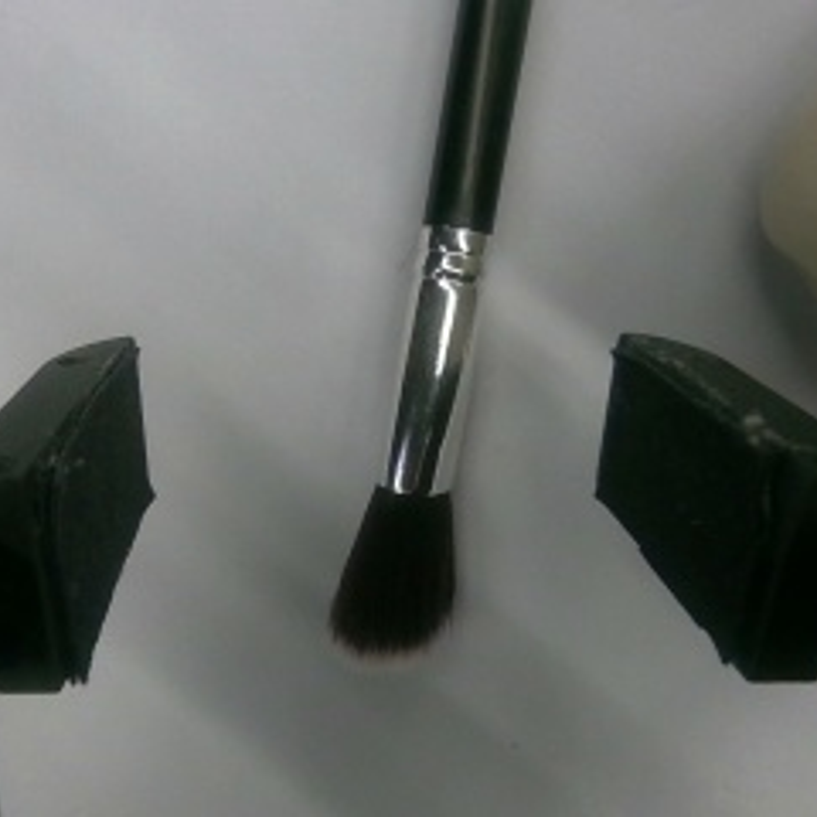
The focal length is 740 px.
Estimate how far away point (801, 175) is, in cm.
10.3
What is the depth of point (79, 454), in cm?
7.9
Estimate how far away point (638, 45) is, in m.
0.122
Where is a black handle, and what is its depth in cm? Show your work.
Position in the image: (485, 76)
Edge pixels: (442, 106), (509, 117)
Size in pixels = sqrt((509 - 442)^2 + (117 - 106)^2) = 68 px
Actual size ≈ 1.1 cm
Depth = focal length * actual size / size in pixels = 740 * 1.1 / 68 = 12.0 cm
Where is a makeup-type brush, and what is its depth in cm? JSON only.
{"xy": [396, 587], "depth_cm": 13.0}
